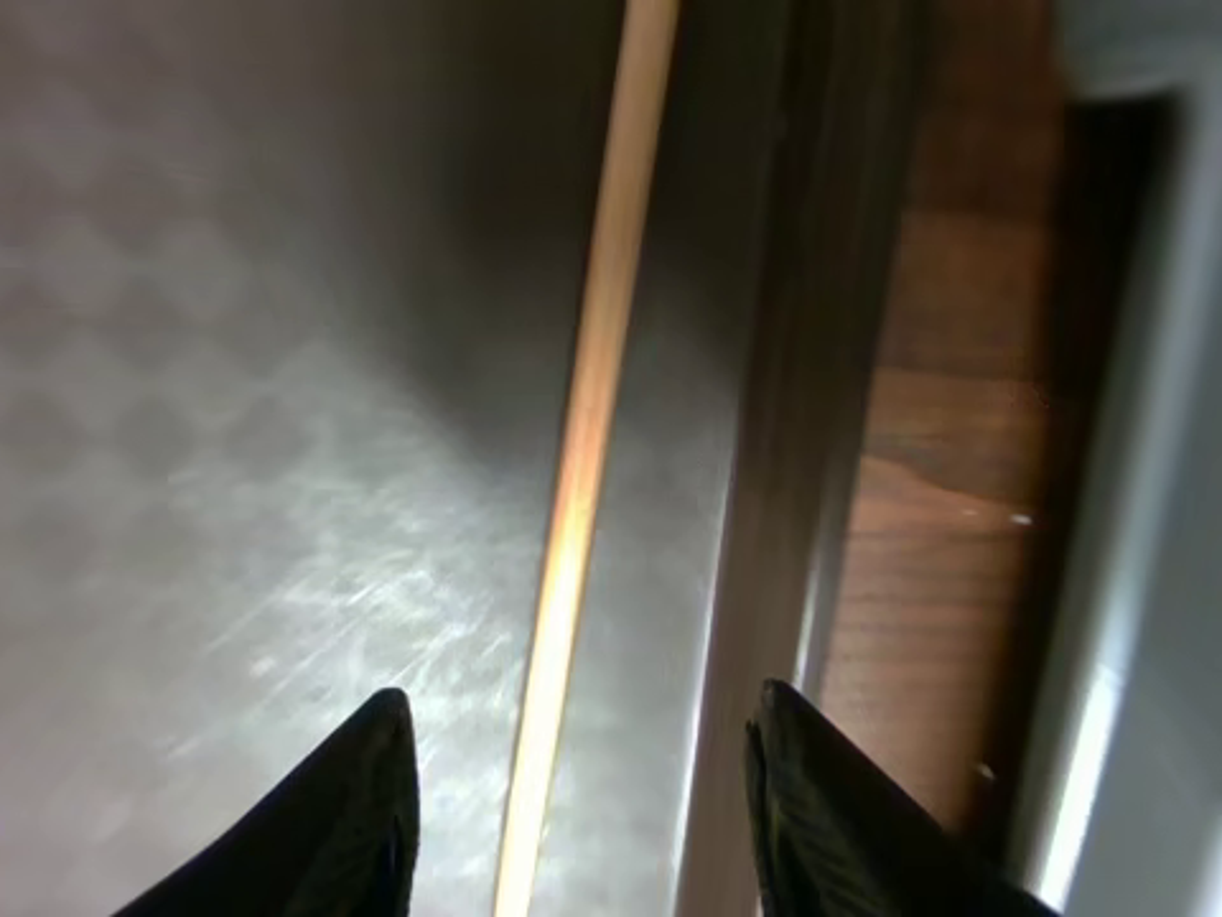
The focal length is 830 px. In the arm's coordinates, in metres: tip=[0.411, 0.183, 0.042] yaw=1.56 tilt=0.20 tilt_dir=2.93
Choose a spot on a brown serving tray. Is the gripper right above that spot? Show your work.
Brown serving tray: pixel (95, 385)
Spot straight below the gripper: (558, 597)
Offset right in the picture: about -0.072 m
Offset up in the picture: about 0.036 m
Picture right, in the arm's axes = (cos(yaw), sin(yaw)) = (cos(1.56), sin(1.56)) = (0.011, 1.000)
Picture up, in the arm's axes = (-sin(yaw), cos(yaw)) = (-1.000, 0.011)
Move = offset right * picture right + offset up * picture up = -0.072 * (0.011, 1.000) + 0.036 * (-1.000, 0.011) = (-0.037, -0.072) m
Target = tip + move = (0.411, 0.183) + (-0.037, -0.072) = (0.374, 0.111) m
Length of the move = sqrt((-0.037)^2 + (-0.072)^2) = 0.081 m
Lined up (within 0.02 m)? 0.081 >= 0.02, so no
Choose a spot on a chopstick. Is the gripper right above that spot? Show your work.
Chopstick: pixel (581, 482)
Spot straight below the gripper: (558, 597)
Offset right in the picture: about 0.004 m
Offset up in the picture: about 0.020 m
Picture right, in the arm's axes = (cos(yaw), sin(yaw)) = (cos(1.56), sin(1.56)) = (0.011, 1.000)
Picture up, in the arm's axes = (-sin(yaw), cos(yaw)) = (-1.000, 0.011)
Move = offset right * picture right + offset up * picture up = 0.004 * (0.011, 1.000) + 0.020 * (-1.000, 0.011) = (-0.020, 0.004) m
Target = tip + move = (0.411, 0.183) + (-0.020, 0.004) = (0.391, 0.187) m
Length of the move = sqrt((-0.020)^2 + 0.004^2) = 0.02040 m
Lined up (within 0.02 m)? 0.02040 >= 0.02, so no
